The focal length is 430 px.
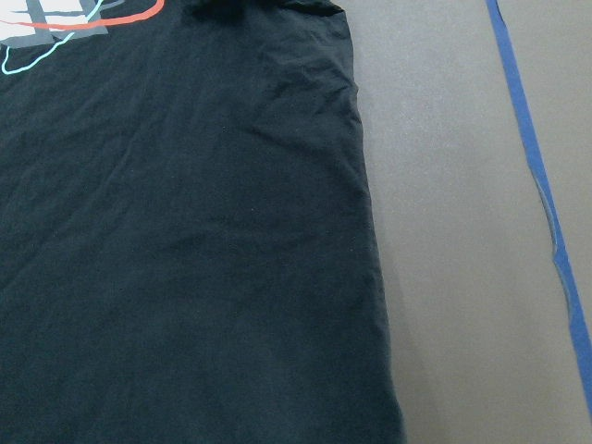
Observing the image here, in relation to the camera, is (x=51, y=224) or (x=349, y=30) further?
(x=349, y=30)

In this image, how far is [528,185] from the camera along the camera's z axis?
0.28 m

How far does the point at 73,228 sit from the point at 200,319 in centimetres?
12.3

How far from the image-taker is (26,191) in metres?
0.33

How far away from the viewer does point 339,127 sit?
1.020 feet

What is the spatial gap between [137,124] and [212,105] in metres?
0.06

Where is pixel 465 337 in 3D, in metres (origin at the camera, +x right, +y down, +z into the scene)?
(0.101, 0.070, 0.255)

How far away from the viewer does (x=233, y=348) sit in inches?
10.53

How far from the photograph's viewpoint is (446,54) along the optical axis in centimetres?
32.4

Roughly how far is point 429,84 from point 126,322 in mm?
273

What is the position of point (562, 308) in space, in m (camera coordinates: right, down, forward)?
(0.158, 0.052, 0.253)

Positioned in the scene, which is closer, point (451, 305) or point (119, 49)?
point (451, 305)

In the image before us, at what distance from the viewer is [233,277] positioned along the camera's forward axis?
28.4 cm

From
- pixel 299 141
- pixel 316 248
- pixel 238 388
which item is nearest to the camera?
pixel 238 388

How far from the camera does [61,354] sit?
0.28 m

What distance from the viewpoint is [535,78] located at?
307mm

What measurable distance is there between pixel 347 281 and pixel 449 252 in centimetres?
6.8

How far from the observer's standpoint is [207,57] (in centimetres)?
35.1

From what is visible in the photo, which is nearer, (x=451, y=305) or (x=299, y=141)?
(x=451, y=305)

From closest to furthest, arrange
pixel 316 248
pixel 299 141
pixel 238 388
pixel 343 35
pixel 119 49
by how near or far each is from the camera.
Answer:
pixel 238 388 → pixel 316 248 → pixel 299 141 → pixel 343 35 → pixel 119 49

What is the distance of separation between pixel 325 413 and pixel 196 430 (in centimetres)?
7.8

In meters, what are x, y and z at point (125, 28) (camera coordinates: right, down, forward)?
(-0.151, -0.169, 0.376)

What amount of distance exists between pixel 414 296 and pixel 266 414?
0.374 ft
